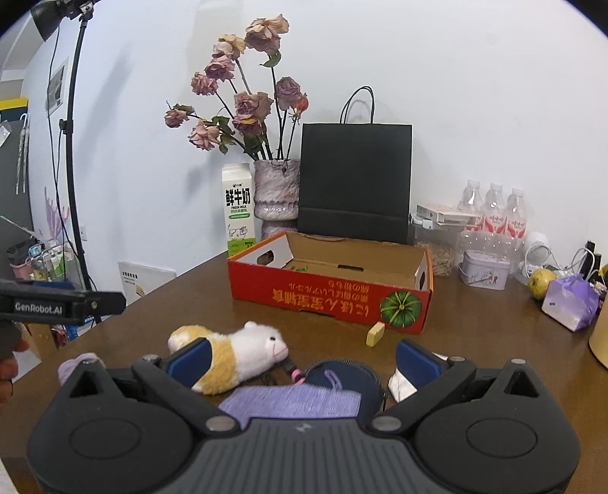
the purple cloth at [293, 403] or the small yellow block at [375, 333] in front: purple cloth
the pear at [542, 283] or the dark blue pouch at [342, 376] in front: dark blue pouch
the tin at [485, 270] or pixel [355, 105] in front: tin at [485, 270]
